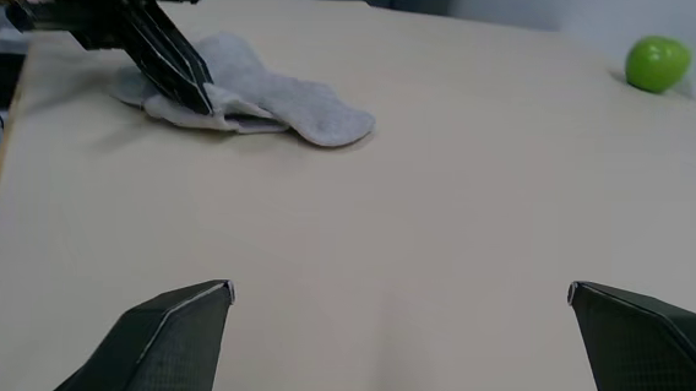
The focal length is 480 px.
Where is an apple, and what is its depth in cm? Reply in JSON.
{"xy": [658, 59], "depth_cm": 62.1}
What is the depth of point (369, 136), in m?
0.349
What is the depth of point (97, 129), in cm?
29.4
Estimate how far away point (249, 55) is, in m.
0.389
